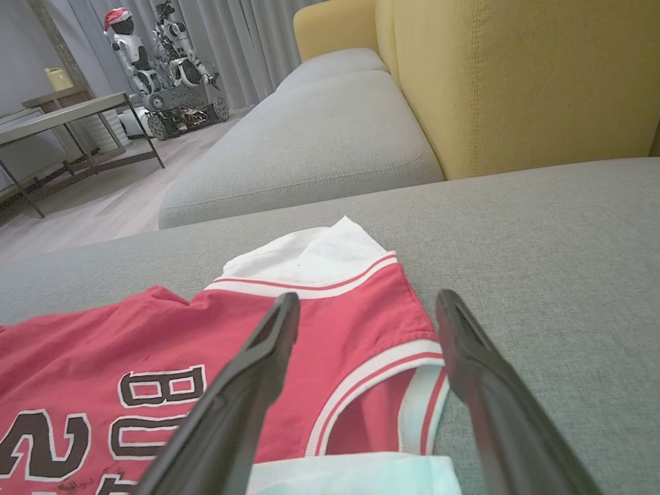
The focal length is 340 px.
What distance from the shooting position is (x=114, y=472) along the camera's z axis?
0.185m

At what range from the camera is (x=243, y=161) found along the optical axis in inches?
27.86

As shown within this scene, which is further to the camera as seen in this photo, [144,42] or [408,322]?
[144,42]

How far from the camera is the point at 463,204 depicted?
1.119 feet

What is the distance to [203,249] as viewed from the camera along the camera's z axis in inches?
15.21

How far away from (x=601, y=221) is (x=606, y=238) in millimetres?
29

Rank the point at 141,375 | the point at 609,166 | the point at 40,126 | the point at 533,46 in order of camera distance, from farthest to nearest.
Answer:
the point at 40,126
the point at 533,46
the point at 609,166
the point at 141,375

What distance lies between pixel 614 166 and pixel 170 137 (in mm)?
3441

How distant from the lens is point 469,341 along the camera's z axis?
0.081 meters

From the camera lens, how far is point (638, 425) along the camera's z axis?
0.137 m

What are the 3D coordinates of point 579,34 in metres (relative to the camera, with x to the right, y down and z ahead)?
(0.315, -0.272, 0.410)

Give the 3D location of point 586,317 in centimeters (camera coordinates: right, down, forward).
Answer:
(15.8, 4.3, 18.9)

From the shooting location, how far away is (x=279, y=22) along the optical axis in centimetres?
334.7

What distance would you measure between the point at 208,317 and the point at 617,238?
31.6cm

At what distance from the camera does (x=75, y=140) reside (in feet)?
8.844

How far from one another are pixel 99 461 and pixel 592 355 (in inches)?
11.31

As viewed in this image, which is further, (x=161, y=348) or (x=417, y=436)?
(x=161, y=348)

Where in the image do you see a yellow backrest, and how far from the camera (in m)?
(527, 75), 0.446 m
